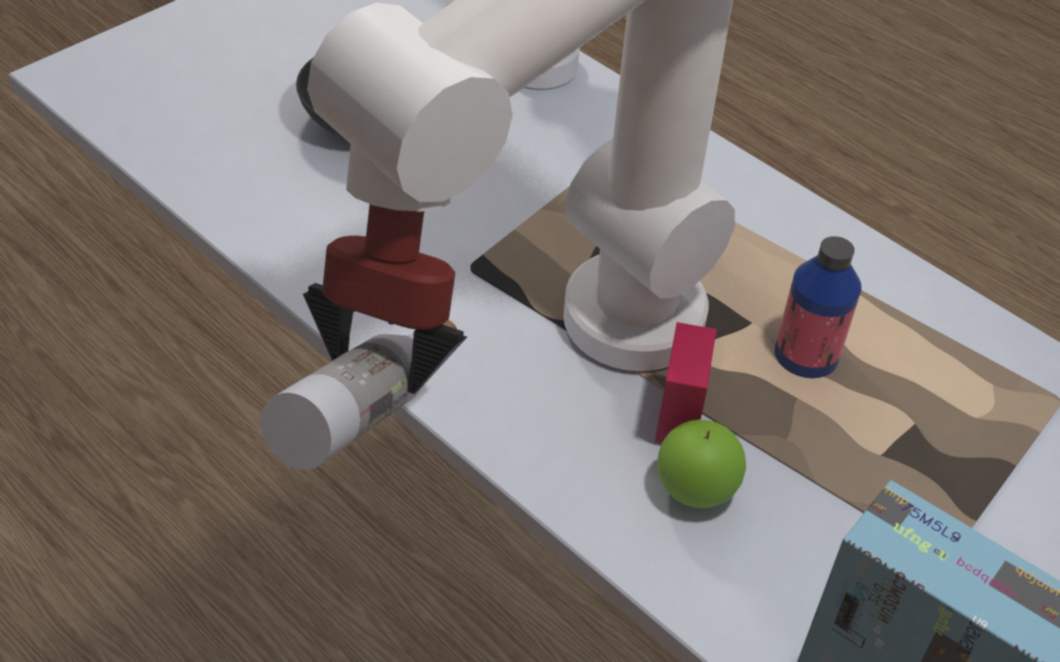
### I'd like the distance from the camera to the box at column 686, row 377.
A) 8572 mm B) 1145 mm C) 4382 mm D) 2240 mm
B

### Can you tell how far the bottle at column 819, row 311 is from the camera?
A) 263 mm B) 562 mm C) 1202 mm
C

### Is it more than 5400 mm from the camera to the spot at pixel column 397, row 445?
A) No B) Yes
A

### Report the depth value at the spot at pixel column 810, row 328.
A) 561 mm B) 1219 mm
B

### Give me the range from the camera to the spot at pixel column 600, row 1.
A) 957 mm B) 3184 mm C) 5808 mm D) 1745 mm
A

### Do you think the spot at pixel column 927, row 203 or the spot at pixel column 802, row 626 is closer to the camera?
A) the spot at pixel column 927, row 203 B) the spot at pixel column 802, row 626
B

### what is distance of the spot at pixel column 678, row 458 to the camera
A) 1121 mm B) 2010 mm
A

### how far apart the bottle at column 819, row 311 and the box at column 686, row 377
A) 72 mm B) 148 mm
B

